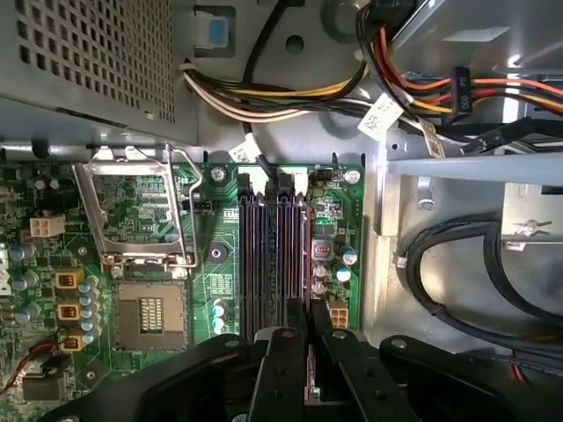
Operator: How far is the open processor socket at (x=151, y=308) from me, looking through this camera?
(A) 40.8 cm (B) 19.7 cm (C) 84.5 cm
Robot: (B)
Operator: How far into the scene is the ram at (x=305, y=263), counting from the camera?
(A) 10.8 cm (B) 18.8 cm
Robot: (B)
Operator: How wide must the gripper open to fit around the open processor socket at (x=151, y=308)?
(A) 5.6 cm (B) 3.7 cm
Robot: (B)
